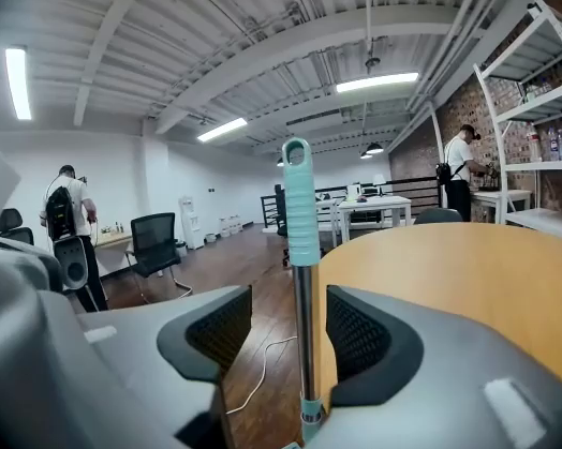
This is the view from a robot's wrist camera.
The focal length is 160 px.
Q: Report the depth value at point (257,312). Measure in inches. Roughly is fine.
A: approximately 54 in
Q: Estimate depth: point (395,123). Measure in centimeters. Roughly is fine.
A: approximately 342 cm
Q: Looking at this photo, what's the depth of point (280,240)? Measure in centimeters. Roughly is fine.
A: approximately 349 cm
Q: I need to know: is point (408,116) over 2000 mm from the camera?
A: yes
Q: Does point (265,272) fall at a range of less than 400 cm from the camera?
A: yes
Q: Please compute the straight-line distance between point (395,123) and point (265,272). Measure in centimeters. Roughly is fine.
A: approximately 497 cm
